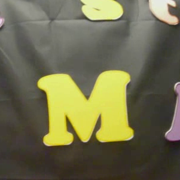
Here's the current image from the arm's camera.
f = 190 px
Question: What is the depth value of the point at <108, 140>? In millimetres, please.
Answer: Estimated at 758 millimetres.

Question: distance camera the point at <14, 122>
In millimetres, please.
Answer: About 732 millimetres from the camera.

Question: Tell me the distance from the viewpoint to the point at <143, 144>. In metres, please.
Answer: Its depth is about 0.792 metres.

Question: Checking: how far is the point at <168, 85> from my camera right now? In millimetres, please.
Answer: The depth is 828 millimetres.

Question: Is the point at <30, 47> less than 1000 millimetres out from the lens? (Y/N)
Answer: Y

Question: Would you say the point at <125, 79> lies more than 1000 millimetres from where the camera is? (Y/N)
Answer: N

